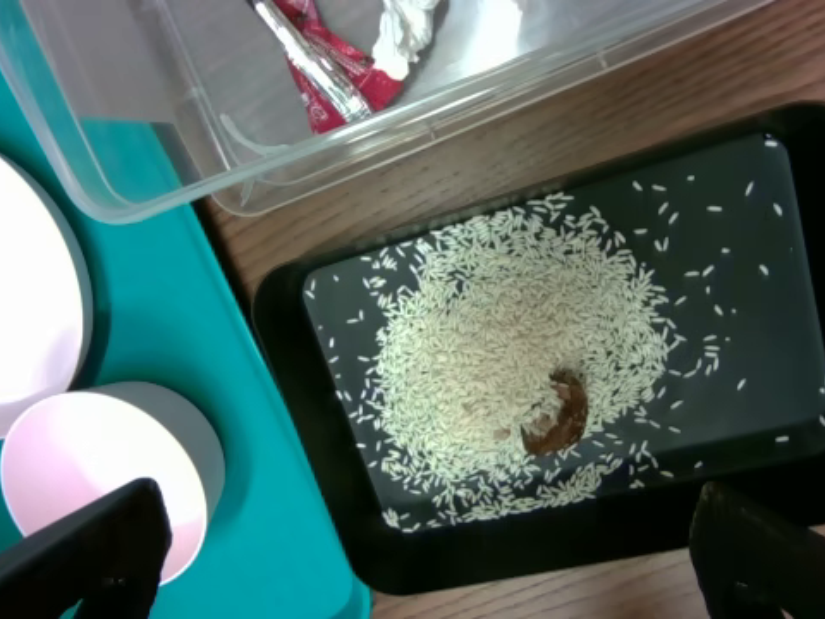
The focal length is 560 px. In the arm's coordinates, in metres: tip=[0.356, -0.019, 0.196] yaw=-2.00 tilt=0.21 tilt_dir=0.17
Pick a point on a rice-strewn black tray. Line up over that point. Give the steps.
Rice-strewn black tray: at (803, 439)
Going straight down, the gripper lands at: (476, 279)
Gap right in the picture ≈ 0.171 m
Gap up in the picture ≈ -0.077 m
Picture right, in the arm's axes = (cos(yaw), sin(yaw)) = (cos(-2.00), sin(-2.00)) = (-0.416, -0.909)
Picture up, in the arm's axes = (-sin(yaw), cos(yaw)) = (0.909, -0.416)
Move = gap right × picture right + gap up × picture up = 0.171 × (-0.416, -0.909) + (-0.077) × (0.909, -0.416) = (-0.141, -0.123) m
New position = tip + move = (0.356, -0.019) + (-0.141, -0.123) = (0.215, -0.142) m
Distance to move = √((-0.141)² + (-0.123)²) = 0.187 m
Already lined up (within 0.02 m)? 0.187 ≥ 0.02, so no
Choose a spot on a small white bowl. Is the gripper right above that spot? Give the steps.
Small white bowl: at (109, 435)
Going straight down, the gripper lands at: (476, 279)
Gap right in the picture ≈ -0.215 m
Gap up in the picture ≈ -0.100 m
Picture right, in the arm's axes = (cos(yaw), sin(yaw)) = (cos(-2.00), sin(-2.00)) = (-0.416, -0.909)
Picture up, in the arm's axes = (-sin(yaw), cos(yaw)) = (0.909, -0.416)
Move = gap right × picture right + gap up × picture up = -0.215 × (-0.416, -0.909) + (-0.100) × (0.909, -0.416) = (-0.001, 0.237) m
New position = tip + move = (0.356, -0.019) + (-0.001, 0.237) = (0.355, 0.218) m
Distance to move = √((-0.001)² + 0.237²) = 0.237 m
Lined up (within 0.02 m)? 0.237 ≥ 0.02, so no
